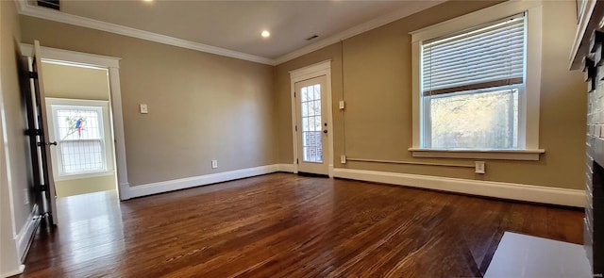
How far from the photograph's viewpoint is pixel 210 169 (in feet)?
13.7

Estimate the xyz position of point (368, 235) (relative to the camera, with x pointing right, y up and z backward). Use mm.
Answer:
(494, -715, -1852)

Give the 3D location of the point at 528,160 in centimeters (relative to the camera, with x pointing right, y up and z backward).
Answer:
(223, -21, -245)

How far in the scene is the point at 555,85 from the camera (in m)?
2.29

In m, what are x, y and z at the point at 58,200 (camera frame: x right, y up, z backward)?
(-3.38, -0.85, -3.47)

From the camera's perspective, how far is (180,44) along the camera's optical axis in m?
3.84

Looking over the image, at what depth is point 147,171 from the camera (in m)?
3.54

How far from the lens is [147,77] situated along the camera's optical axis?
3.55 meters

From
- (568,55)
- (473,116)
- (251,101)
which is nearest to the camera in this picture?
(568,55)

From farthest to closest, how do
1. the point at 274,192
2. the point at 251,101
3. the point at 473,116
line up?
the point at 251,101 → the point at 274,192 → the point at 473,116

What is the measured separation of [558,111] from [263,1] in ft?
10.2

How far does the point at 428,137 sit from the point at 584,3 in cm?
217

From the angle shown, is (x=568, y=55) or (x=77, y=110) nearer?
(x=568, y=55)

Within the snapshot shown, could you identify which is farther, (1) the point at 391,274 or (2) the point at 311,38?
(2) the point at 311,38

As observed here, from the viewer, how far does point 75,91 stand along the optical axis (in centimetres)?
520

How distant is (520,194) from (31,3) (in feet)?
17.8

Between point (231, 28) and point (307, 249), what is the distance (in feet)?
10.2

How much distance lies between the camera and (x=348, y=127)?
13.0ft

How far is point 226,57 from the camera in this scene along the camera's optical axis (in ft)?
14.4

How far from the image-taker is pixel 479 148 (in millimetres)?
2756

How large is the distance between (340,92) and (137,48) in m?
3.01

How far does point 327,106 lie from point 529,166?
270 cm

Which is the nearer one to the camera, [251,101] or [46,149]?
[46,149]
